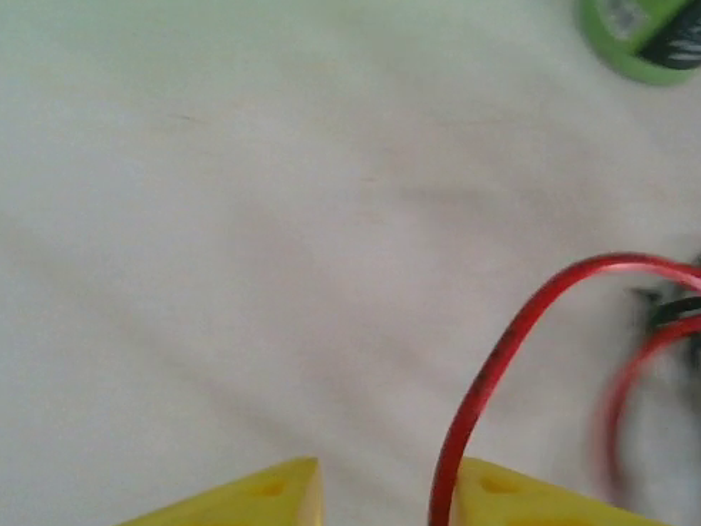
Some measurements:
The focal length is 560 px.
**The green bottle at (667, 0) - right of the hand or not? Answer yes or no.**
Yes

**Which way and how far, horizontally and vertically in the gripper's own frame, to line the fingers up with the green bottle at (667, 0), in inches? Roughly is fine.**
Move the gripper 3 in right and 3 in up.

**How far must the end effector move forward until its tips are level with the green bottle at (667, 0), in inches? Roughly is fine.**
The green bottle at (667, 0) is 4 in ahead.

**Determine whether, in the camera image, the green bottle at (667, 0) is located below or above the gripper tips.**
In the camera image, the green bottle at (667, 0) is above the gripper tips.

